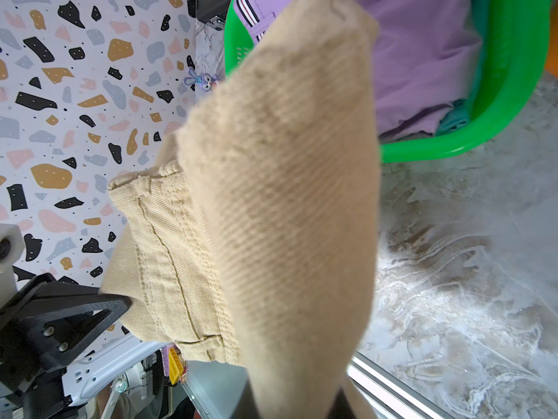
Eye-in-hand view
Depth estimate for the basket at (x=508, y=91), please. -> about 161 mm
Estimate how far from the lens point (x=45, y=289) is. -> about 237 mm
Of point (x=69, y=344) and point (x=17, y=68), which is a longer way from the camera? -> point (x=17, y=68)
